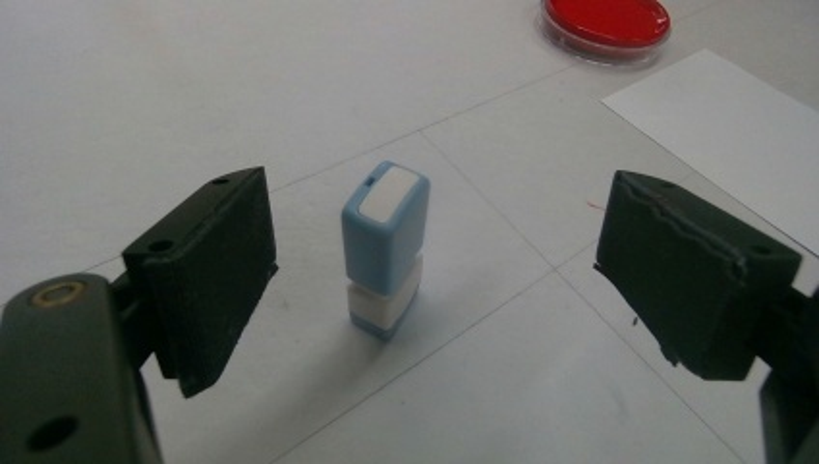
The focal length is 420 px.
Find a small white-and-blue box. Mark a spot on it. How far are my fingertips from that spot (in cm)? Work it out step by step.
Where the fingertips would meet: at (428, 214), depth: about 10.8 cm
Small white-and-blue box: at (385, 207), depth: about 9.9 cm
Ahead = object depth - fingertip depth = 9.9 - 10.8 = -0.9 cm
Right of the fingertips: about -1.0 cm
Down from the fingertips: about -0.1 cm
Straight-line distance = sqrt(ahead^2 + right^2 + down^2) = sqrt((-0.9)^2 + (-1.0)^2 + (-0.1)^2) = 1.3 cm
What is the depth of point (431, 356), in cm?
14.0
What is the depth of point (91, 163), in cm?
17.6
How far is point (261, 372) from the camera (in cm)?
13.3
